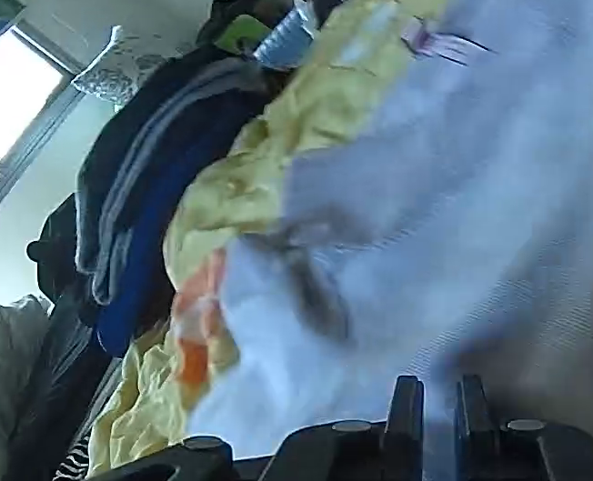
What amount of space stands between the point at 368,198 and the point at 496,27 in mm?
94

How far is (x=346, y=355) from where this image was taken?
215mm

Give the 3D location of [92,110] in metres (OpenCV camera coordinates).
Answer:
(-0.731, -0.446, 2.305)

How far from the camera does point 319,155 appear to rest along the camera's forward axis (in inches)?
13.98

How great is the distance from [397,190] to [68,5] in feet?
8.433

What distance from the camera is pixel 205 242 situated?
0.425m

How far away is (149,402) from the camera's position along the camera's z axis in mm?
480

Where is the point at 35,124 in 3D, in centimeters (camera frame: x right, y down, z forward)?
(-90.3, -38.4, 219.2)

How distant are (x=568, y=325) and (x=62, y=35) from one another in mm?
2576

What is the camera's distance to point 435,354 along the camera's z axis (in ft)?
0.586

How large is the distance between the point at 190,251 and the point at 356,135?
15.2 cm

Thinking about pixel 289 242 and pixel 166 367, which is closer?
pixel 289 242

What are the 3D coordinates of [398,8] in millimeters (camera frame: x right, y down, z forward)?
(69, -165, 462)

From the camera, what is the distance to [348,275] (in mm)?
250

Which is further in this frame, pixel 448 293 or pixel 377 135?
pixel 377 135

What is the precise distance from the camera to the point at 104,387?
2.253 ft

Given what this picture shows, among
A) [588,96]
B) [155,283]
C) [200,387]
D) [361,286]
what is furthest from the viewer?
[155,283]

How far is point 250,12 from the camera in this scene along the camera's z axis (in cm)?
249.8

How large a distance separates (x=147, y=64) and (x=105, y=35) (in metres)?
0.583

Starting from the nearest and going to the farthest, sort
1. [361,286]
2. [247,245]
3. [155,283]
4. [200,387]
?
[361,286] < [247,245] < [200,387] < [155,283]

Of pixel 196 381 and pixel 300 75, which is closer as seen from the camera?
pixel 196 381

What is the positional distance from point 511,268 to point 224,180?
1.079 ft

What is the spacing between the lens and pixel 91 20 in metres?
2.513
